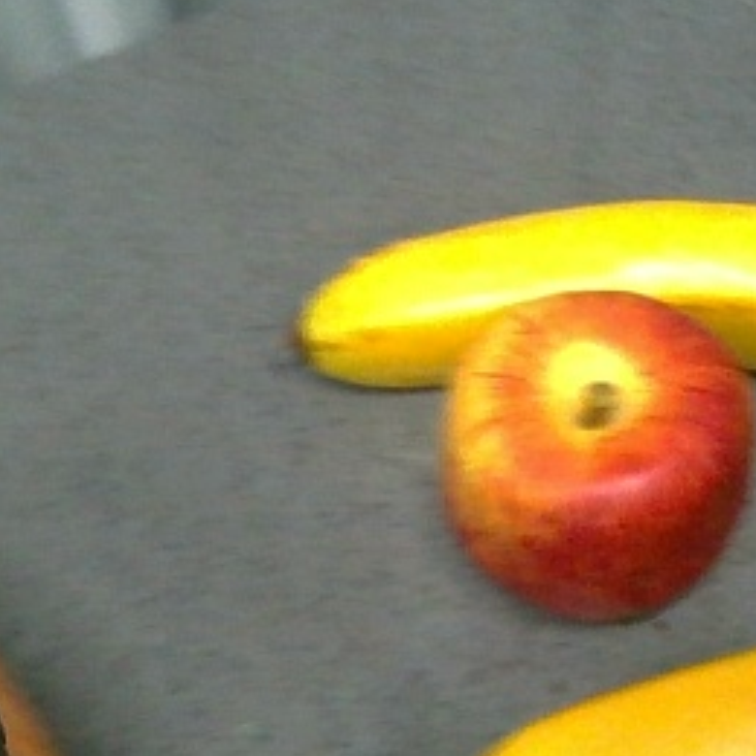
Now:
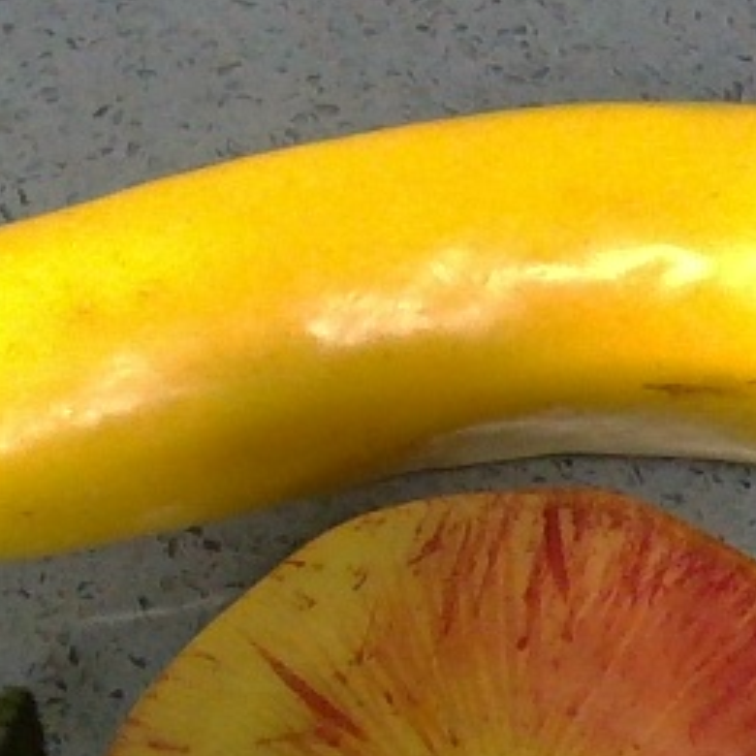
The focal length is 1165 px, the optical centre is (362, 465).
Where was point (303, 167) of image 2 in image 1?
[542, 221]
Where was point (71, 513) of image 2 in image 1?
[436, 346]
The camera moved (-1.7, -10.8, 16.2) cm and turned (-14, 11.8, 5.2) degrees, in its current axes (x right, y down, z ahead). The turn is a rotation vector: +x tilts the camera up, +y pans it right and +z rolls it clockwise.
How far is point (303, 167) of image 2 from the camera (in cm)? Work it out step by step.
Same point in image 1: (542, 221)
Lens distortion: small
Without the rotation = (542, 221) rotated by (14, -11.8, -5.2) degrees = (266, -101)
Disparity in y = -101 - 167 = -268 px
Pixels from centre = -101 - 465 = -566 px
Depth = (focal length * move down - pixels from centre * move ahead) / disparity = (1165 * (-10.8) - (-566) * 16.2) / (-268) = (-12582 - (-9169.2)) / (-268) = -3412.8 / (-268) = 12.7 cm
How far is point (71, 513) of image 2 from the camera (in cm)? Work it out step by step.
Same point in image 1: (436, 346)
Lens distortion: small
Without the rotation = (436, 346) rotated by (14, -11.8, -5.2) degrees = (166, 46)
Disparity in y = 46 - 513 = -467 px
Pixels from centre = 46 - 465 = -419 px
Depth = (focal length * move down - pixels from centre * move ahead) / disparity = (1165 * (-10.8) - (-419) * 16.2) / (-467) = (-12582 - (-6787.8)) / (-467) = -5794.2 / (-467) = 12.4 cm
